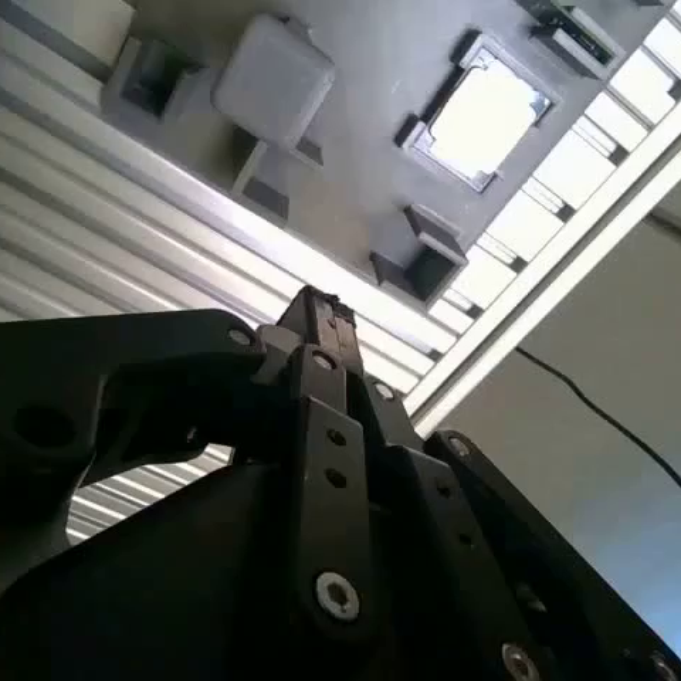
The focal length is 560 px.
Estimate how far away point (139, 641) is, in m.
0.06
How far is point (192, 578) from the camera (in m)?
0.07
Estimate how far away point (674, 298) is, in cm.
122.9
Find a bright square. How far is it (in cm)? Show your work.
Position in the image: (485, 119)
Opposite edges: (451, 96), (513, 145)
Apparent size = sqrt((513 - 451)^2 + (145 - 96)^2) = 79 px
Real size: about 4.2 cm
Distance = focal length * real size / apparent size = 560 * 4.2 / 79 = 29.8 cm
